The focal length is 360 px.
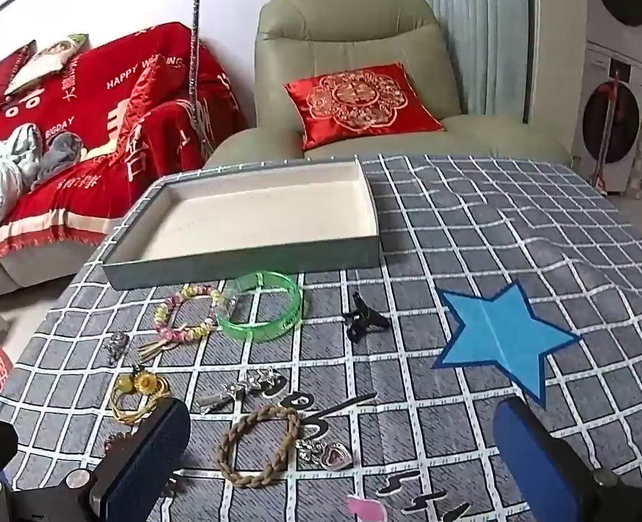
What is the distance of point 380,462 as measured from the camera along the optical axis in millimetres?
185

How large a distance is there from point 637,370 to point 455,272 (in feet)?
0.640

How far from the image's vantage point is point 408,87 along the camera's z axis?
1086 mm

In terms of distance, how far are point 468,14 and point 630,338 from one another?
138.7 centimetres

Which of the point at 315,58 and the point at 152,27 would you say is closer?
the point at 315,58

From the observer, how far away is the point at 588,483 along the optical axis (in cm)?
5.0

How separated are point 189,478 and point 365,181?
14.15 inches

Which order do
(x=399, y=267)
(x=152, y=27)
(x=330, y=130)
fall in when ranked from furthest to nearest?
(x=152, y=27)
(x=330, y=130)
(x=399, y=267)

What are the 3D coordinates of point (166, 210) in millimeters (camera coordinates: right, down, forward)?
(-225, -78, 491)

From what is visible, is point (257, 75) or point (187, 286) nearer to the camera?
point (187, 286)

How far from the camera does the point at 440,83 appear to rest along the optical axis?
1.227 m

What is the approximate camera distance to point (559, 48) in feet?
3.065

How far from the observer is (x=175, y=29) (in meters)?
1.316

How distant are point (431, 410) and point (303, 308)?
0.447 feet

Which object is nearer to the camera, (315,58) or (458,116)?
(458,116)

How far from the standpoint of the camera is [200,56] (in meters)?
1.402

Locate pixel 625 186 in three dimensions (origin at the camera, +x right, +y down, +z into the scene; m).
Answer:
(1.843, -0.521, 1.582)

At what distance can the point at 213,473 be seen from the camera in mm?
187

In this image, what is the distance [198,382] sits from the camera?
246mm

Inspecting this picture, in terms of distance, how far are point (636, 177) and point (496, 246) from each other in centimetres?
223.0

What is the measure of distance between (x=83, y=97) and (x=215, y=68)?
65.9 cm

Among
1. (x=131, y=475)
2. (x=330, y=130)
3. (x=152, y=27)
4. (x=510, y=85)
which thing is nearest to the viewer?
(x=131, y=475)

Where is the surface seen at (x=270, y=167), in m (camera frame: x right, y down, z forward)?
(-0.072, -0.133, 0.498)
